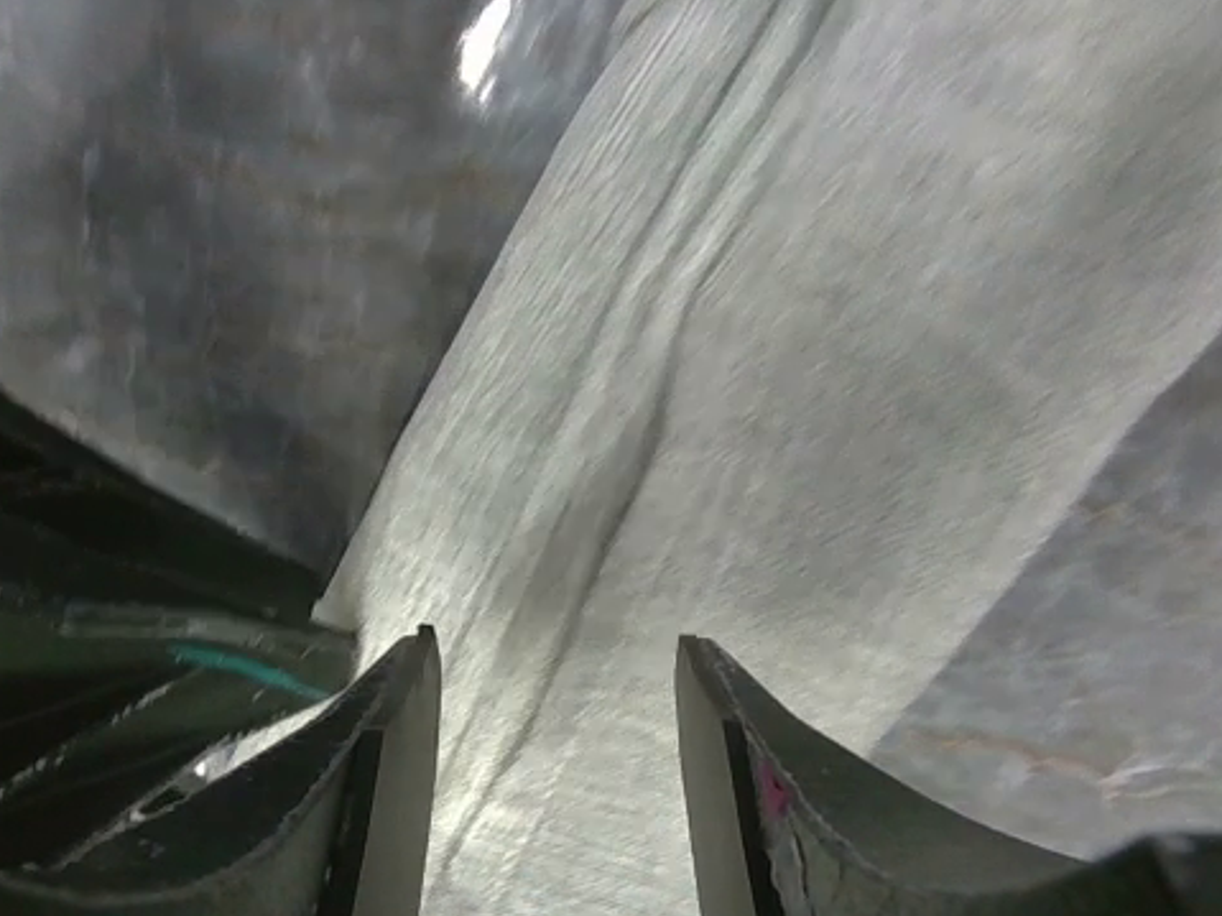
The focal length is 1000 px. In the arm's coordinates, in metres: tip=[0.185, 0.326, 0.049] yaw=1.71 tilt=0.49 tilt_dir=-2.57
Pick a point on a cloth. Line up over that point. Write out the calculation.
Cloth: pixel (912, 184)
Spot straight below the gripper: (595, 564)
Gap right in the picture ~ 0.046 m
Gap up in the picture ~ 0.065 m
Picture right, in the arm's axes = (cos(yaw), sin(yaw)) = (cos(1.71), sin(1.71)) = (-0.139, 0.990)
Picture up, in the arm's axes = (-sin(yaw), cos(yaw)) = (-0.990, -0.139)
Move = gap right * picture right + gap up * picture up = 0.046 * (-0.139, 0.990) + 0.065 * (-0.990, -0.139) = (-0.071, 0.037) m
Goal = tip + move = (0.185, 0.326) + (-0.071, 0.037) = (0.114, 0.363) m
Length of the move = sqrt((-0.071)**2 + 0.037**2) = 0.080 m
Lined up before moving (within 0.02 m)? 0.080 >= 0.02, so no
